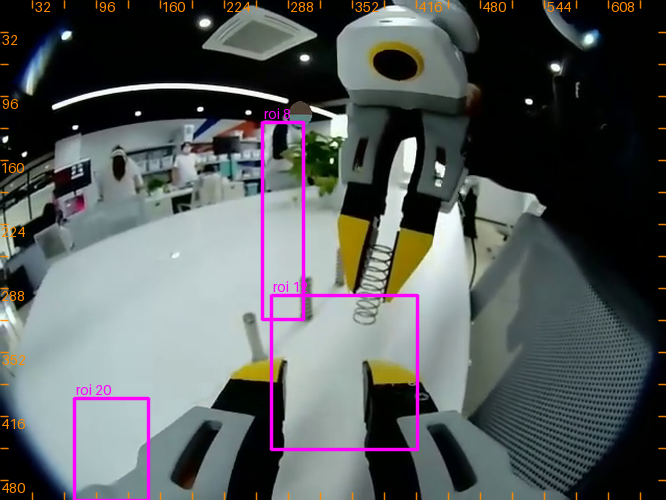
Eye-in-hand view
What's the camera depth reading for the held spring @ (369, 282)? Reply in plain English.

I'd estimate 5.6 in.

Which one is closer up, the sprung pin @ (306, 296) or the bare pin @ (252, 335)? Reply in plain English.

The bare pin, it seems.

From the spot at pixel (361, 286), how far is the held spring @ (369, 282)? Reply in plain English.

It's about 0.4 in.

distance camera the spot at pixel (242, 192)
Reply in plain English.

Estimated at 121.0 in.

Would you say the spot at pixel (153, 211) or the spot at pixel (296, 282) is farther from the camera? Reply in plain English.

Looks like the spot at pixel (153, 211).

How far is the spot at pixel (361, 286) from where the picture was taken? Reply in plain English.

Looks like 5.9 in.

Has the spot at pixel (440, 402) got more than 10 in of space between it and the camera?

No.

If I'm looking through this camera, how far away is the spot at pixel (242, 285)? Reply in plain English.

That's 13.0 in.

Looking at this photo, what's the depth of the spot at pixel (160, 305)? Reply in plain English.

10.2 in.

